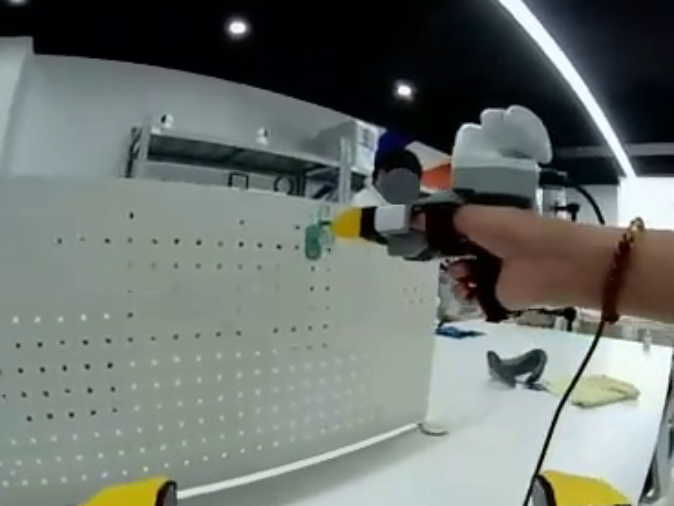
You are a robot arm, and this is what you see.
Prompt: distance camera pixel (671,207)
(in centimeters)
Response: 391.5 cm.

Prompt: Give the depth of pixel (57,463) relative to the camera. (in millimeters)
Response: 289 mm.

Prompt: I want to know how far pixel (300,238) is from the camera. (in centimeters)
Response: 49.1 cm.

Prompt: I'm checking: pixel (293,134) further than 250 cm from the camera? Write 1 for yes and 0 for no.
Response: 1

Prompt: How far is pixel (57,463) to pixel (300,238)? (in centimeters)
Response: 40.3 cm.

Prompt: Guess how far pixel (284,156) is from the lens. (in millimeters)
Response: 2689 mm.

